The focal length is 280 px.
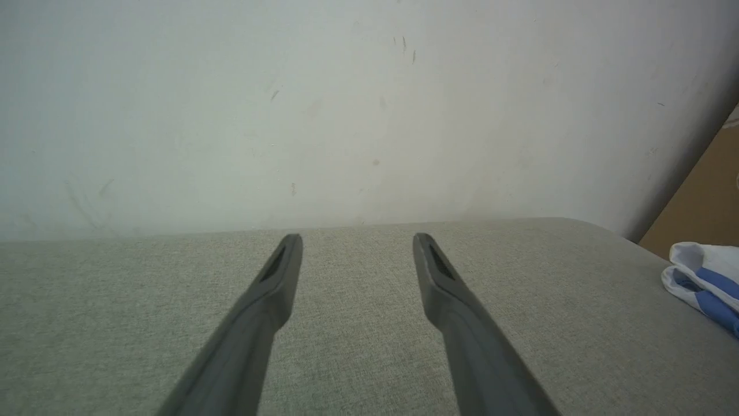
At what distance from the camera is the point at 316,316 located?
20.3 cm

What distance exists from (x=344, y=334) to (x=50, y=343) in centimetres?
17.3

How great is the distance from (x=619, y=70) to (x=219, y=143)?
727 millimetres

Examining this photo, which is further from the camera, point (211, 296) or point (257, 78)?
point (257, 78)

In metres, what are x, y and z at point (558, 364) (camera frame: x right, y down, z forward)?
(0.132, 0.111, 0.192)

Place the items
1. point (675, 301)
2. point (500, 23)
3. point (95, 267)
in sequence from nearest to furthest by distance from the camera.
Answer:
point (95, 267) → point (675, 301) → point (500, 23)

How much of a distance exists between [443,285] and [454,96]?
1.384 feet

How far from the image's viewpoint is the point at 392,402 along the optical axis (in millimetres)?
155

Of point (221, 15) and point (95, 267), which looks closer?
point (95, 267)

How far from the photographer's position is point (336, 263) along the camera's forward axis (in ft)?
0.871

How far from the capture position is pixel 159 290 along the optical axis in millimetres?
207

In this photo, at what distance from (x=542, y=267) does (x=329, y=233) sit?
0.235 metres

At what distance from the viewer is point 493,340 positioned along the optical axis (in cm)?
6.2

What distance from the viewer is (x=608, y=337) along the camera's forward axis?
224 millimetres

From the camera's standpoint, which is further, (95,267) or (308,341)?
(95,267)

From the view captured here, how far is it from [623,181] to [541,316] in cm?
75.2

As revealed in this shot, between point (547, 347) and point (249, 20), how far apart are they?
1.359 feet

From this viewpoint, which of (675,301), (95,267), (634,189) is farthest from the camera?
(634,189)

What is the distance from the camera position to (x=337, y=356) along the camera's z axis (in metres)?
0.176

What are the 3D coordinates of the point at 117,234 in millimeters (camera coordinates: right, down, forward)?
(-329, 42, 370)

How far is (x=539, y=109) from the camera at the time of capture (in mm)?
512

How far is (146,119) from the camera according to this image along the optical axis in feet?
1.050

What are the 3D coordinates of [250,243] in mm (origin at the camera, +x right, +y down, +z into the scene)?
(-115, 40, 283)
